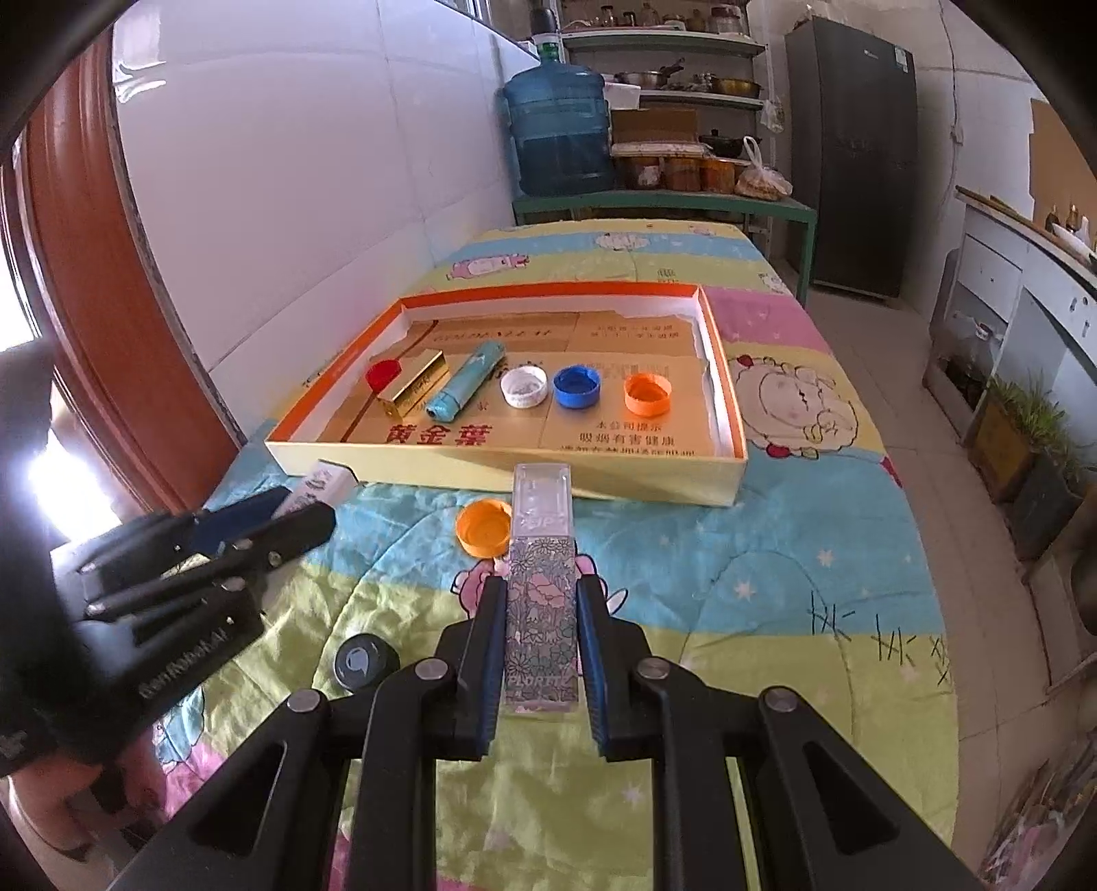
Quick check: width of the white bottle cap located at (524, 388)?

Roughly 3.2 cm

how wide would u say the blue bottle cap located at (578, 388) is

Roughly 3.1 cm

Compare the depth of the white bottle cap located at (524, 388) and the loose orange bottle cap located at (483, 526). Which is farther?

The white bottle cap

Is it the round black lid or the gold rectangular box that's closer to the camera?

The round black lid

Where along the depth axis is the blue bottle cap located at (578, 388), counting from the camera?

Roughly 27.7 cm

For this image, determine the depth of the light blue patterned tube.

Roughly 28.6 cm

